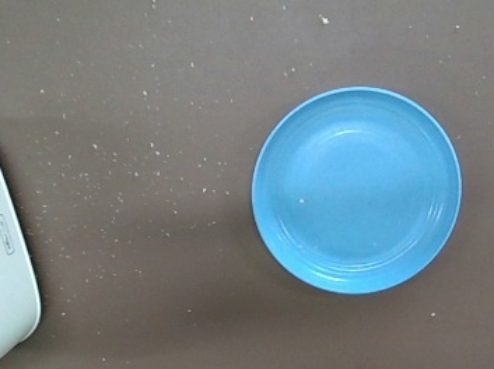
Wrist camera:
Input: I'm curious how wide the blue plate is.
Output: 19.7 cm
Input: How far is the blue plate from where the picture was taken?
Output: 52.8 cm
